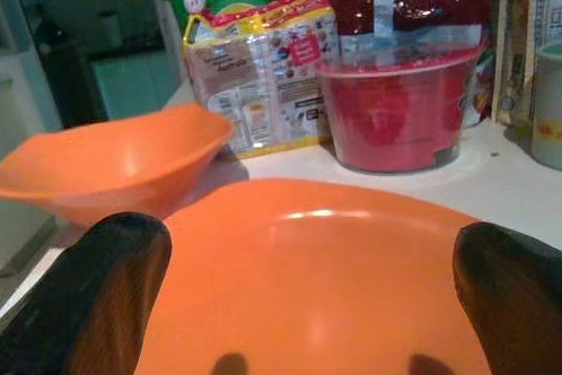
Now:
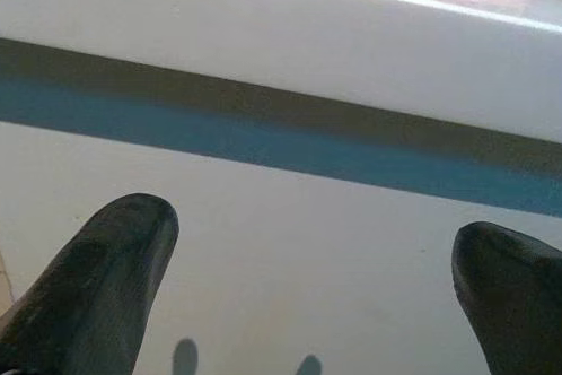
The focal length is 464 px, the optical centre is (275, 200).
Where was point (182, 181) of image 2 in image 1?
out of view
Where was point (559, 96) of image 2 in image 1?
out of view
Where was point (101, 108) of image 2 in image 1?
out of view
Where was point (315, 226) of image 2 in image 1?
out of view
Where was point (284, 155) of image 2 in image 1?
out of view
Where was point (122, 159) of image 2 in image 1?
out of view
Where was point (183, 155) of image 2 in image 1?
out of view
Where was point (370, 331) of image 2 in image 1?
out of view
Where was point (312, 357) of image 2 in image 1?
out of view
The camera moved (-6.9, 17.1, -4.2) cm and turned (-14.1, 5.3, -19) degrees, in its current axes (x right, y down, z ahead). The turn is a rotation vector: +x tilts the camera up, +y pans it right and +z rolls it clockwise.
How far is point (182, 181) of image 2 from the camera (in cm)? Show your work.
Same point in image 1: out of view, so can't triangulate
Estimated depth ≈ 19.6 cm
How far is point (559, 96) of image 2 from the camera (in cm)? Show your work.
Same point in image 1: out of view, so can't triangulate
Estimated depth ≈ 14.3 cm
